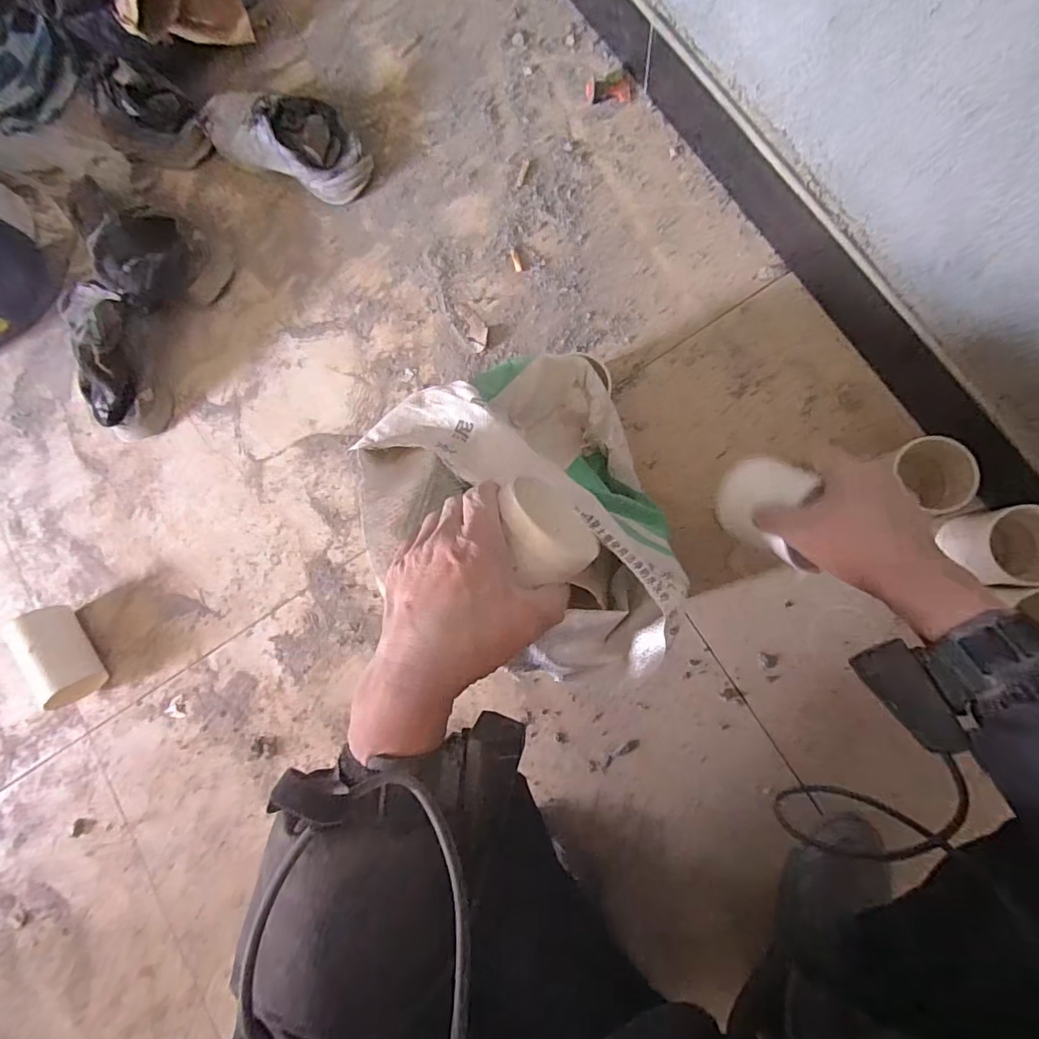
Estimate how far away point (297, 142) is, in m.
0.70
